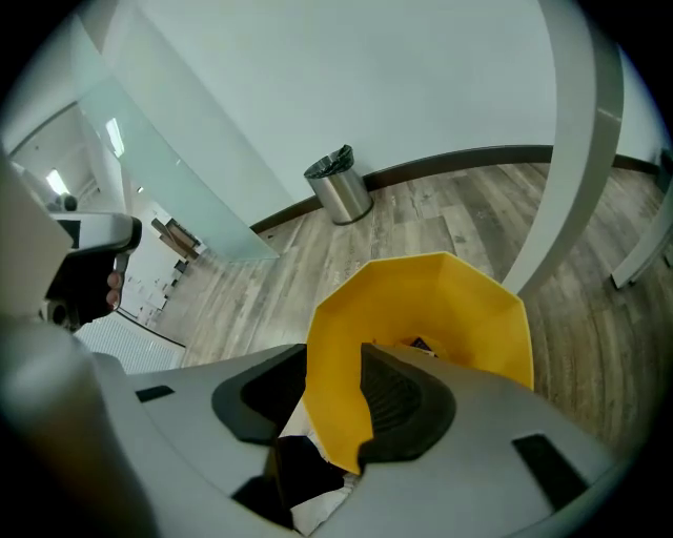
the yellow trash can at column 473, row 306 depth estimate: 15.1 cm
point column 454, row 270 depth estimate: 15.5 cm
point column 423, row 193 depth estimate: 63.8 cm
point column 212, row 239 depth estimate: 103.4 cm
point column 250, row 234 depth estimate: 78.2 cm
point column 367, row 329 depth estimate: 23.4 cm
